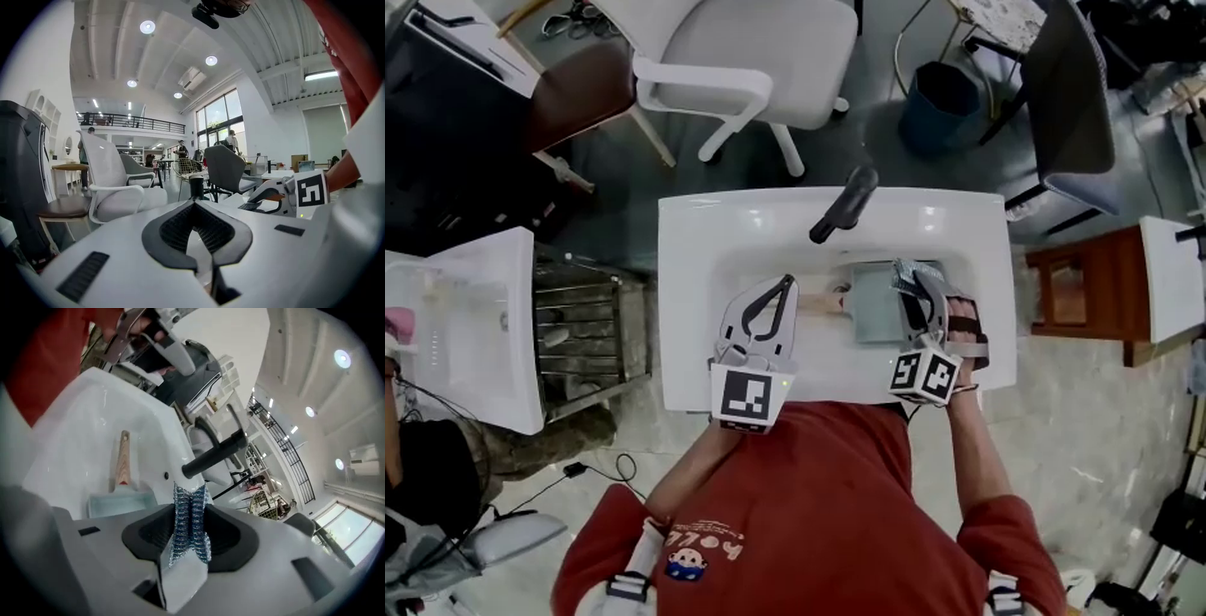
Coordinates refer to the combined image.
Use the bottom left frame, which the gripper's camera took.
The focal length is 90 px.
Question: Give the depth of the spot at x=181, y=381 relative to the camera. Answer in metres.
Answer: About 0.776 metres from the camera.

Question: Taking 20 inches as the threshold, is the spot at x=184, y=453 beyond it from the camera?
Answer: no

